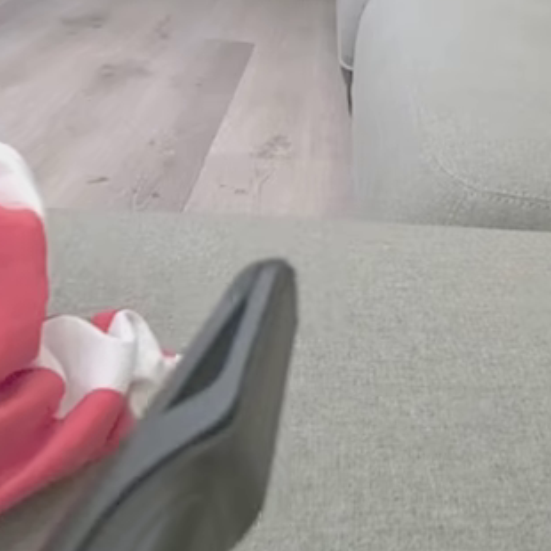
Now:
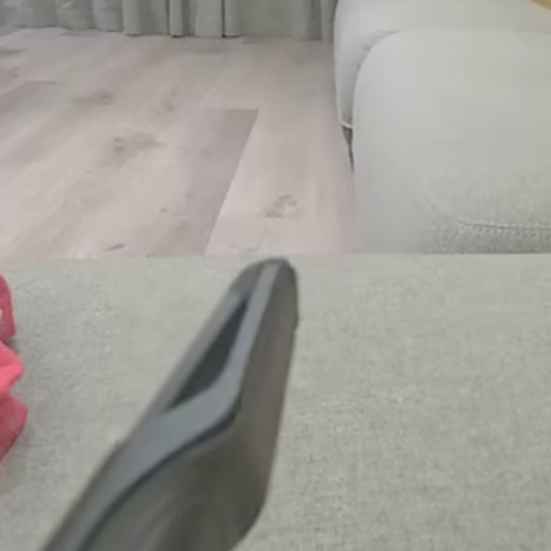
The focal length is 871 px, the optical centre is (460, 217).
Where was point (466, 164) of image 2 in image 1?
[477, 123]
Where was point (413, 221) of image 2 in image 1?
[417, 181]
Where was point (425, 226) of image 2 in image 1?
[430, 188]
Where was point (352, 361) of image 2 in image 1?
[355, 357]
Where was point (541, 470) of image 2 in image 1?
out of view
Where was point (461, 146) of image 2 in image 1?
[471, 103]
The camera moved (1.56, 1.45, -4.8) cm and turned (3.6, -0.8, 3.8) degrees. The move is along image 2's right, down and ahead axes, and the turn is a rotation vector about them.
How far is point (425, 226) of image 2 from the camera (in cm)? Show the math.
In image 1: (430, 188)
Lens distortion: small
With the camera's turn undone = (430, 188) rotated by (-3.6, 0.8, -3.8) degrees = (442, 244)
Parallax in y = 244 - 226 = 18 px
Pixels from centre = 244 - 217 = 27 px
Depth = (focal length × move down - pixels from centre × move ahead) / parallax = (871 × 1.45 - 27 × (-4.8)) / 18 = (1262.95 - (-129.6)) / 18 = 1392.55 / 18 = 77.4 cm
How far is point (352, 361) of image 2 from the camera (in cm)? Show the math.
In image 1: (355, 357)
Lens distortion: small
With the camera's turn undone = (355, 357) rotated by (-3.6, 0.8, -3.8) degrees = (378, 420)
Parallax in y = 420 - 361 = 59 px
Pixels from centre = 420 - 217 = 203 px
Depth = (focal length × move down - pixels from centre × move ahead) / parallax = (871 × 1.45 - 203 × (-4.8)) / 59 = (1262.95 - (-974.4)) / 59 = 2237.35 / 59 = 37.9 cm
